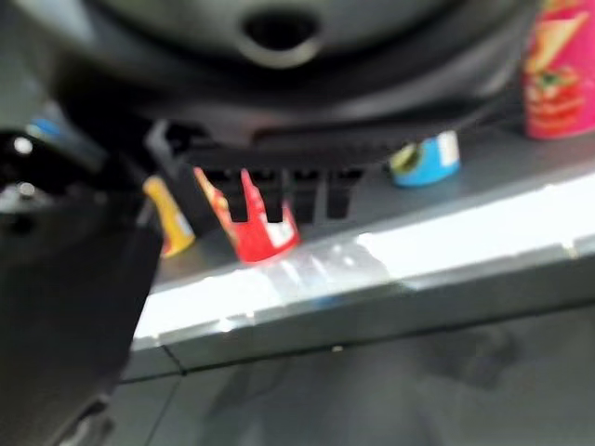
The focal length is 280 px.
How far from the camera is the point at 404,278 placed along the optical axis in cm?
20.4

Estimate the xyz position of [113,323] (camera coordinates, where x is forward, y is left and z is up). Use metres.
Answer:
(0.074, 0.048, -0.024)

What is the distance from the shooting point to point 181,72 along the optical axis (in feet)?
0.151

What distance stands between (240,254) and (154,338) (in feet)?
0.349

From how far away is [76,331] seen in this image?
0.065 m

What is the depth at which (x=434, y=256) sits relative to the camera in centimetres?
19.6

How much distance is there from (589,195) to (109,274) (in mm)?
240

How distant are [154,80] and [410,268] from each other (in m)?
0.193

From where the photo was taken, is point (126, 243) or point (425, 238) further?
point (425, 238)

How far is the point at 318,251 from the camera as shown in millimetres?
219

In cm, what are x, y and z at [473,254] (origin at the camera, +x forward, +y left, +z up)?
(19.1, -12.0, -1.5)

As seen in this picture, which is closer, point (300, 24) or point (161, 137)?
point (300, 24)

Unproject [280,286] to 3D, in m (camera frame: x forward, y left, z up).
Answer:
(0.217, 0.013, -0.042)

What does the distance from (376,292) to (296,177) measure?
135 mm

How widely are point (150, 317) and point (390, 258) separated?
210 millimetres

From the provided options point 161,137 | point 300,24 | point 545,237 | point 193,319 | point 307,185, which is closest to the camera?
point 300,24

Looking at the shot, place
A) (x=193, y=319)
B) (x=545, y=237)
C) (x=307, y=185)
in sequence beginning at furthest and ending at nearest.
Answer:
(x=193, y=319)
(x=545, y=237)
(x=307, y=185)

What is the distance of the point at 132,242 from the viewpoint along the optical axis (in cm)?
7.4

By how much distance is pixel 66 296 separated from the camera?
6.1 cm

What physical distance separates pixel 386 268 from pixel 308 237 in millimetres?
94

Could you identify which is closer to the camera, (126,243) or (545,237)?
(126,243)

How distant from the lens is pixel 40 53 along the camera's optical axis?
4.6 centimetres

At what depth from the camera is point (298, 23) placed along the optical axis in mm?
41
